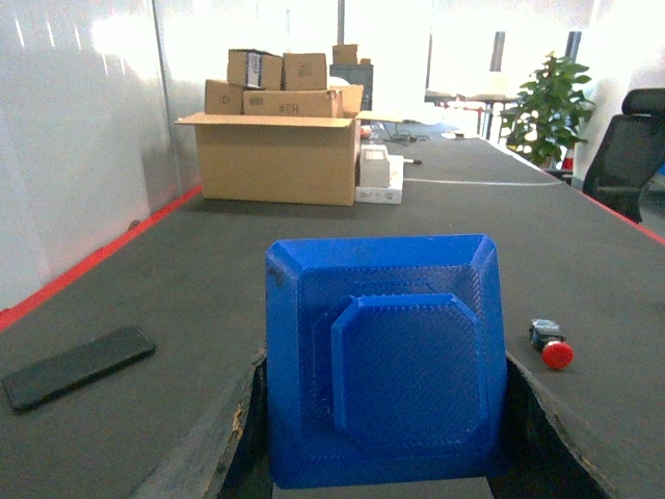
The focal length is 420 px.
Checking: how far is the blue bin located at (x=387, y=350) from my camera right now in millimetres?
70mm.
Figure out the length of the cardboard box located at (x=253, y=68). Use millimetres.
156mm.
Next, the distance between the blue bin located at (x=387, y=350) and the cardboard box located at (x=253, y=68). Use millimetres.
1253mm.
